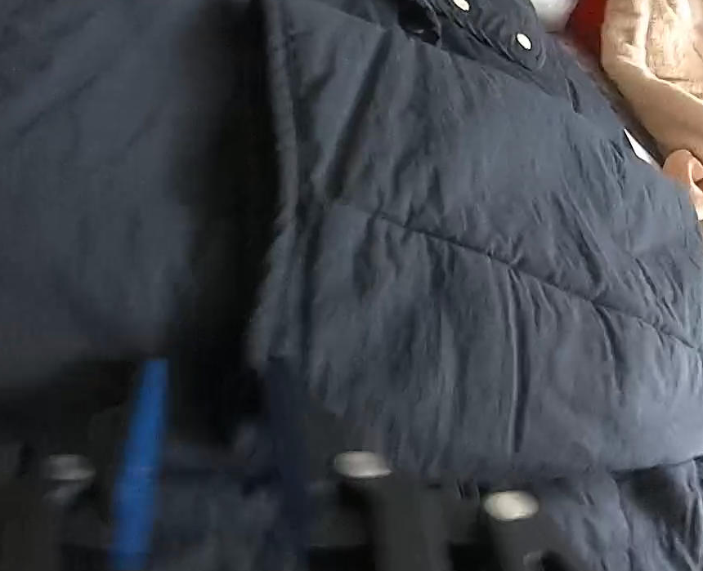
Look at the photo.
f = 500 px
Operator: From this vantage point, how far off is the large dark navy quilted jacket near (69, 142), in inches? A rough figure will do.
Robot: It's about 4 inches away.
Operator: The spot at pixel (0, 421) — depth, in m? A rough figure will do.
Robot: Close to 0.09 metres.
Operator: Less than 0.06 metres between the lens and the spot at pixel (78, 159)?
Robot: no
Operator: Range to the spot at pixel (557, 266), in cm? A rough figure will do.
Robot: It's 20 centimetres away.
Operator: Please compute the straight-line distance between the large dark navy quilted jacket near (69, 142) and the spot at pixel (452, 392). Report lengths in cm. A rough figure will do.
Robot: 13 centimetres or so.
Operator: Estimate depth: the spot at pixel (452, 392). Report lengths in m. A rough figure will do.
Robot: 0.15 metres.
